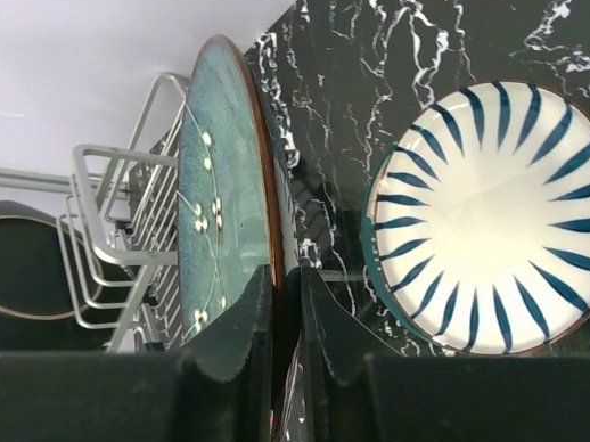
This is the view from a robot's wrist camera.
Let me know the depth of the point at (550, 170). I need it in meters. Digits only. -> 0.293
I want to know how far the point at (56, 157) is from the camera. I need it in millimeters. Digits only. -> 866
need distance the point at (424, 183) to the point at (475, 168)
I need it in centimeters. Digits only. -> 4.8
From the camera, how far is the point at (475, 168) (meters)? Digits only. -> 0.343
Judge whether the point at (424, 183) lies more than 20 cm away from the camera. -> yes
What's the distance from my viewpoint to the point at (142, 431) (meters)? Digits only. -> 0.032
